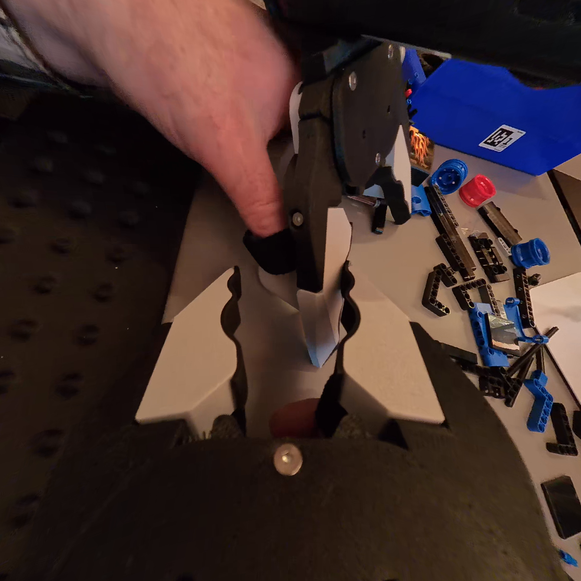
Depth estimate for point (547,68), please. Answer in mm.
65 mm
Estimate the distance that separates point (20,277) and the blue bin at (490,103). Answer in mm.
418 mm
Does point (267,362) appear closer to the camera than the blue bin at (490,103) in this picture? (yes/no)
yes
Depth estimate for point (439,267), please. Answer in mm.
227 mm
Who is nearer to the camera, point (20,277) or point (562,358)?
point (20,277)
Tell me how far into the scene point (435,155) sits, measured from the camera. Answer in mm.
305 mm
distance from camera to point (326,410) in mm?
149 mm
